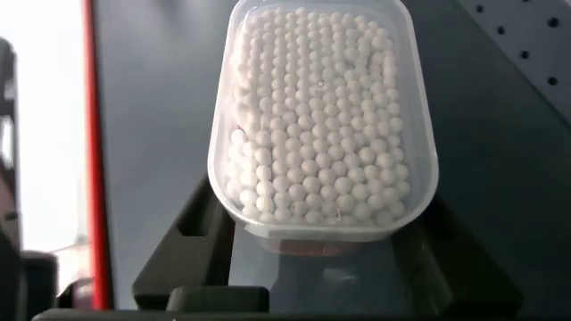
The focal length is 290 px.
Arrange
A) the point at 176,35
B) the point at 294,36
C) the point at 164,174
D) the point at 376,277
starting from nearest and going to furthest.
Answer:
the point at 294,36
the point at 376,277
the point at 164,174
the point at 176,35

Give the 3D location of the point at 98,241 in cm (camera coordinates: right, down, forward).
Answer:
(-11.2, 4.9, 17.7)

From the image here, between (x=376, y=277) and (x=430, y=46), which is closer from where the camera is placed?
(x=376, y=277)

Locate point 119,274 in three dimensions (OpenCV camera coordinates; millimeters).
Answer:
(-93, 65, 166)

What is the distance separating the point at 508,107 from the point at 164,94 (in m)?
0.245

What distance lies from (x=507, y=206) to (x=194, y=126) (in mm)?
204

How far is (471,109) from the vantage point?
0.669 feet

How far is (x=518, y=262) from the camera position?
16.1 cm

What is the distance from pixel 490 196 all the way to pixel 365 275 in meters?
0.094

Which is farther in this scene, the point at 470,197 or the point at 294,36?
the point at 470,197

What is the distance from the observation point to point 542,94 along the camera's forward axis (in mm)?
188

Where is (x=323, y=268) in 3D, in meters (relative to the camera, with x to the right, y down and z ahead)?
(0.021, 0.057, 0.155)

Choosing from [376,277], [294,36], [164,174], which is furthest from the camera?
[164,174]

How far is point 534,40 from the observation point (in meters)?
0.183

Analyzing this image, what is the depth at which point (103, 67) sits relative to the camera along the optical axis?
0.236m

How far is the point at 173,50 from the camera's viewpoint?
0.783ft

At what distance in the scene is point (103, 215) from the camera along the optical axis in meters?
0.182

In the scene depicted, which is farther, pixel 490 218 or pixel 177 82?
pixel 177 82

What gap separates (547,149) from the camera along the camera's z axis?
18.3 cm

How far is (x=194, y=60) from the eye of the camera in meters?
0.232

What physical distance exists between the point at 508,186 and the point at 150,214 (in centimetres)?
22.0

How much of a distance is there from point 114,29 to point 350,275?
0.271 metres

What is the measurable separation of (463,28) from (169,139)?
0.239m
